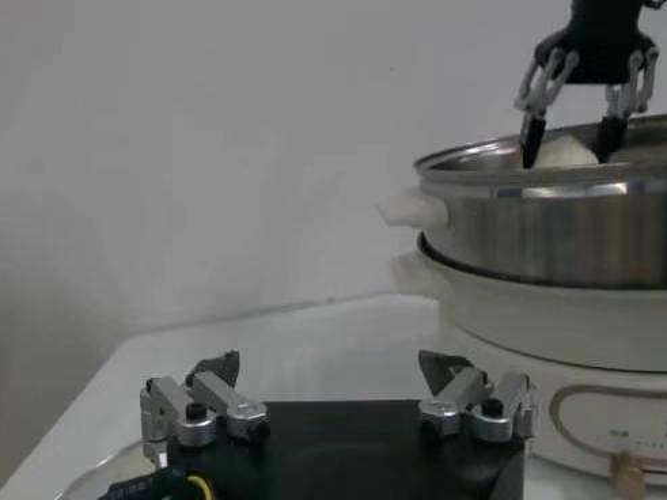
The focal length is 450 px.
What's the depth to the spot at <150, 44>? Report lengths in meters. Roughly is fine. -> Somewhere near 0.58 m.
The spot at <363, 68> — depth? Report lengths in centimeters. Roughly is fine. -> That's 61 cm.
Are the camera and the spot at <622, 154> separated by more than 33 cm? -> yes
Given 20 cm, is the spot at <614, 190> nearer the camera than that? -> no
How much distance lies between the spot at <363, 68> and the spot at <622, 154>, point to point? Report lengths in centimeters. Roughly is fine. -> Roughly 33 cm.
